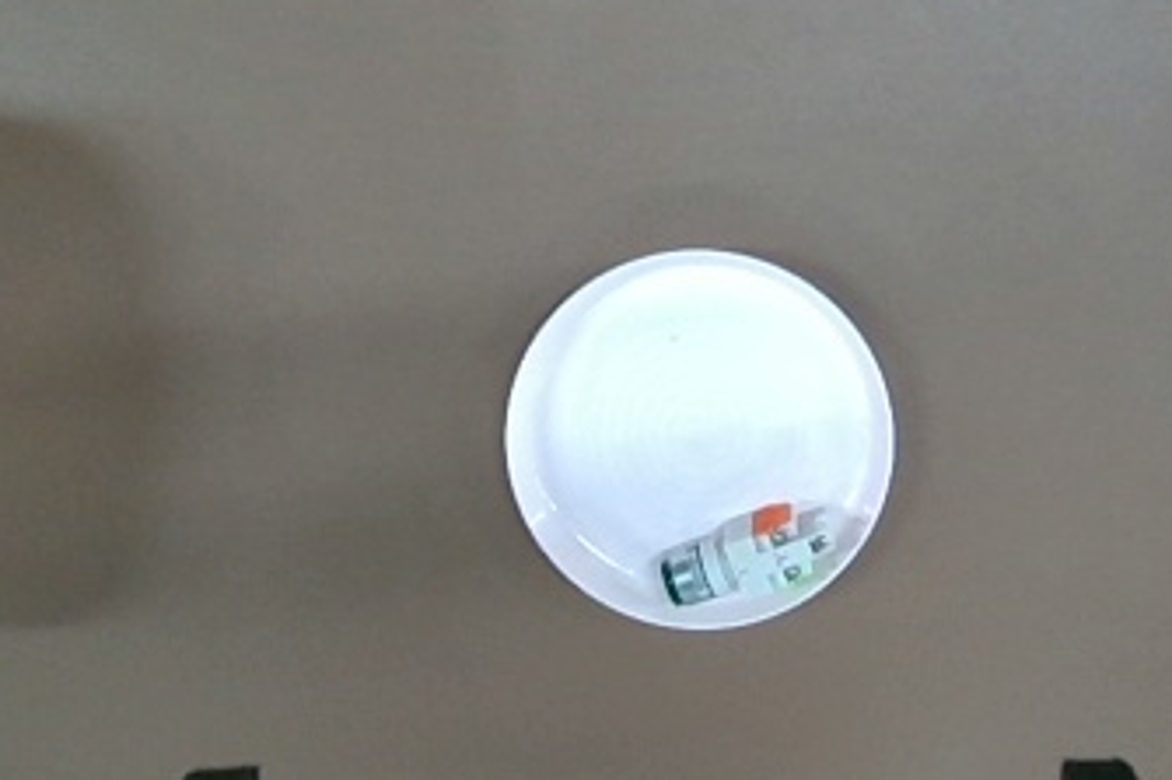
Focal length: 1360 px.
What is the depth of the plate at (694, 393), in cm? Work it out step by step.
Physical span ≈ 18.5 cm
Edge pixels: (509, 438), (893, 438)
Span in the image = 893 - 509 = 384 px
Depth = focal length * physical span / span in the image = 1360 * 18.5 / 384 = 65.5 cm
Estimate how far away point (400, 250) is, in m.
0.654
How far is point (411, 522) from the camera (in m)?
0.671
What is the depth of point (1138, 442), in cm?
65.7
